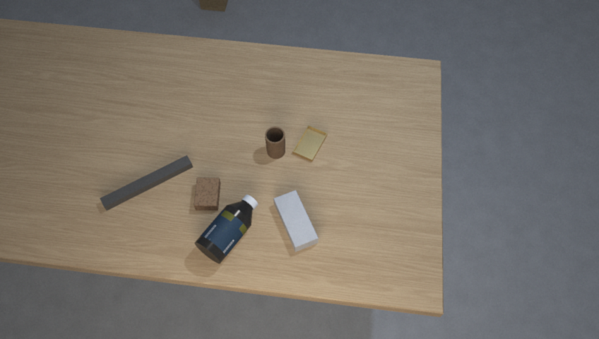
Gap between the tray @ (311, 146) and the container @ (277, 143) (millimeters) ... 15 mm
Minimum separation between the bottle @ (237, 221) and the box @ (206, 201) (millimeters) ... 20 mm
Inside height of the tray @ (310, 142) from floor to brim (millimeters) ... 8 mm
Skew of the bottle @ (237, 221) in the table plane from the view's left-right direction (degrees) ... 55 degrees
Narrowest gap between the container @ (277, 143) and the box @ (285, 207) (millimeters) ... 91 mm
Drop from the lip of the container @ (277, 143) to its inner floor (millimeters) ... 56 mm
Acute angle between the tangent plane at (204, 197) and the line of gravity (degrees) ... 90 degrees
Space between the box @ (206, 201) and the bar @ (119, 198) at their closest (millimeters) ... 39 mm
